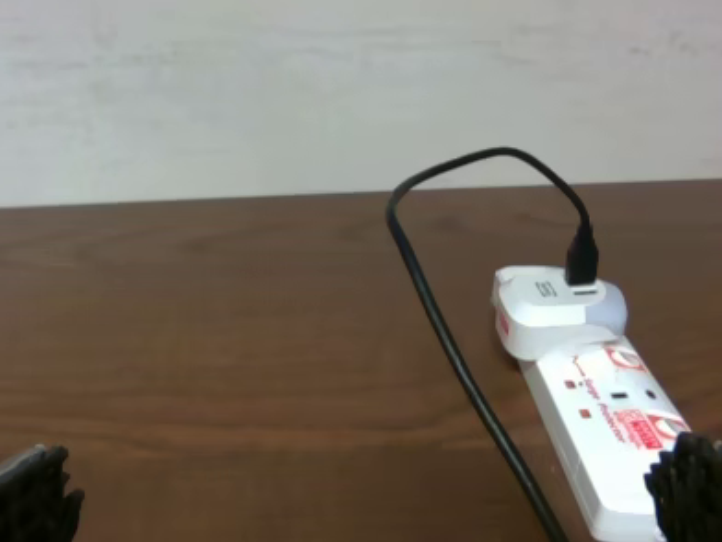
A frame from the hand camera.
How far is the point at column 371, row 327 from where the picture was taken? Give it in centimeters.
41.0 cm or so.
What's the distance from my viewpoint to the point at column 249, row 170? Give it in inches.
That's 23.9 in.
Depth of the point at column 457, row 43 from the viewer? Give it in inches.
21.8 in from the camera.
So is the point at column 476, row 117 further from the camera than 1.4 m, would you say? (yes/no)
no
